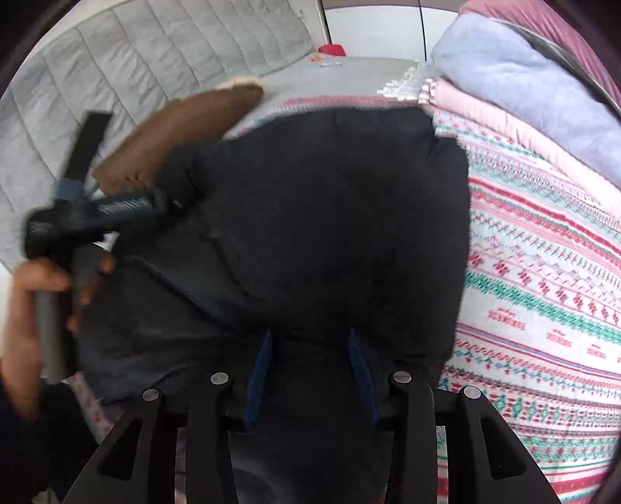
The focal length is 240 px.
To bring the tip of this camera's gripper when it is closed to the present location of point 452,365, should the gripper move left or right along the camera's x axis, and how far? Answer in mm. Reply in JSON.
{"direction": "right", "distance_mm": 98}

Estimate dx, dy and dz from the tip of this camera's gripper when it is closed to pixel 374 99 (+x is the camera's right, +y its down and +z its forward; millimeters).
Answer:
(143, -425, 299)

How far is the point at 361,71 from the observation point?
2.132 ft

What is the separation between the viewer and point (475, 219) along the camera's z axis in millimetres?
203

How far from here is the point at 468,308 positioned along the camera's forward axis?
0.157 meters

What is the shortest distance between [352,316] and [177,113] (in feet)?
1.857

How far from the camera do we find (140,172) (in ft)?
1.089

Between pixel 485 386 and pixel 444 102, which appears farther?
pixel 444 102

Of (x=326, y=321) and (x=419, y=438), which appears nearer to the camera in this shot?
(x=419, y=438)

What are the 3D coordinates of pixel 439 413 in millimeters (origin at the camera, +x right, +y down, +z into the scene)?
(44, 48, 62)

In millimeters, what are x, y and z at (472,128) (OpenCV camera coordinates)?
(296, -262, 308)

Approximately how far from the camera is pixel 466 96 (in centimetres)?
28.6

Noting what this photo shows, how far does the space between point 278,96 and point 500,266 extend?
69.9 centimetres

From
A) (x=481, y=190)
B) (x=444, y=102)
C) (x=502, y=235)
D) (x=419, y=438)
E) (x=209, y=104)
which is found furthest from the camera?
(x=209, y=104)

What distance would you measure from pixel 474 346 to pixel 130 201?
0.276 metres

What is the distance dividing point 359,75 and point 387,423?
3.000ft

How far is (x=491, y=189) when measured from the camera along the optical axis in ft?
0.730

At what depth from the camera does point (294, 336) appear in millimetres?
128

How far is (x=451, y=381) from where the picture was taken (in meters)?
0.132

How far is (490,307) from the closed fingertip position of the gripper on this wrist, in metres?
0.145

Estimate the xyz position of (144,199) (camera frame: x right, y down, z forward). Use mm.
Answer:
(-126, -54, 143)

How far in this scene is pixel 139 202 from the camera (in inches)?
5.57

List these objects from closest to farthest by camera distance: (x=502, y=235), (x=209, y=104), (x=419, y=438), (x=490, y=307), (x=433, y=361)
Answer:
(x=419, y=438)
(x=433, y=361)
(x=490, y=307)
(x=502, y=235)
(x=209, y=104)

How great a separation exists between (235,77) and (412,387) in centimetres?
105.3

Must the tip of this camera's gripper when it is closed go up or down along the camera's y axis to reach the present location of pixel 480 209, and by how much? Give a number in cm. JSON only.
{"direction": "up", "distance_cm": 10.4}

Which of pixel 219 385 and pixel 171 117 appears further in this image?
pixel 171 117

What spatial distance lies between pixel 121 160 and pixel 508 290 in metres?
0.641
